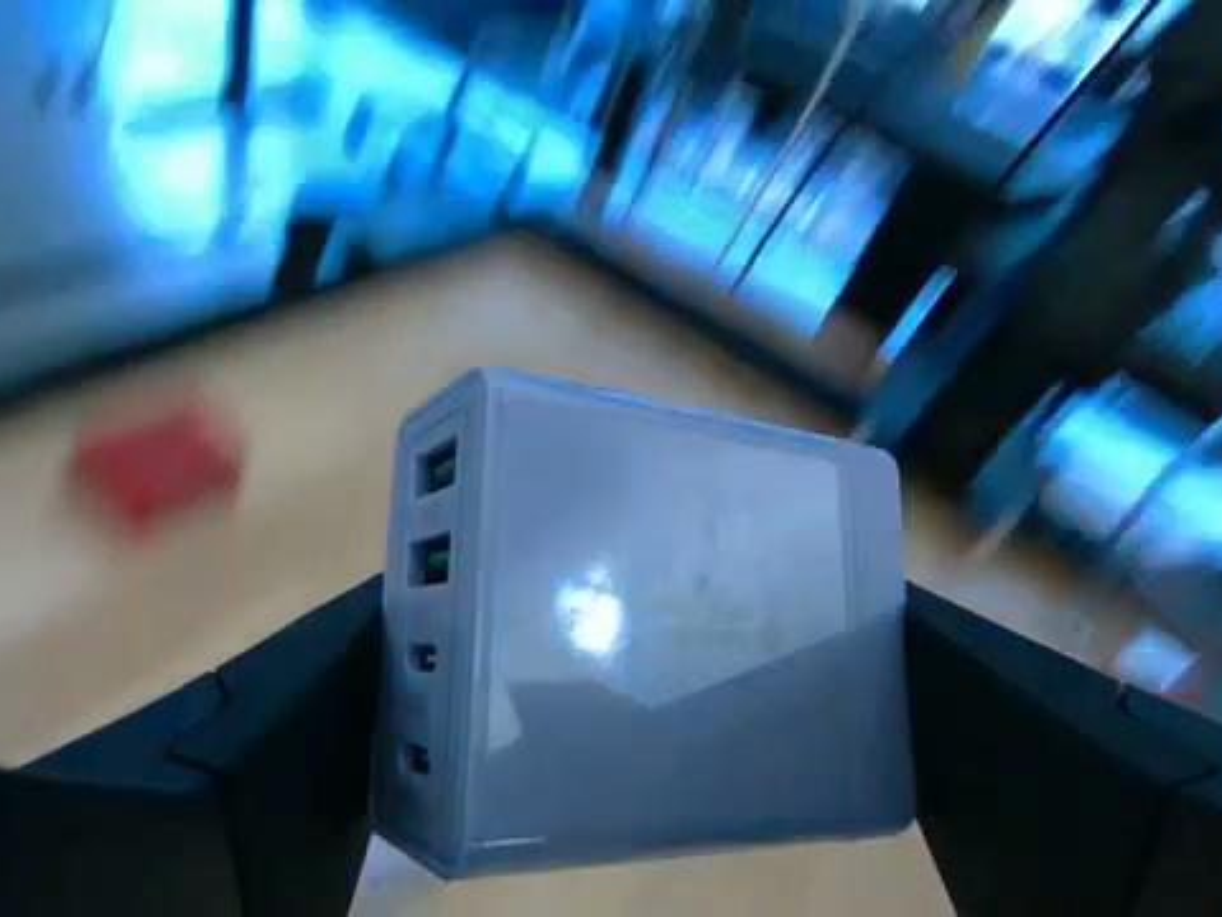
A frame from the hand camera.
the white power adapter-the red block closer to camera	The white power adapter.
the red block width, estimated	63 mm.
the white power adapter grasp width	58 mm.
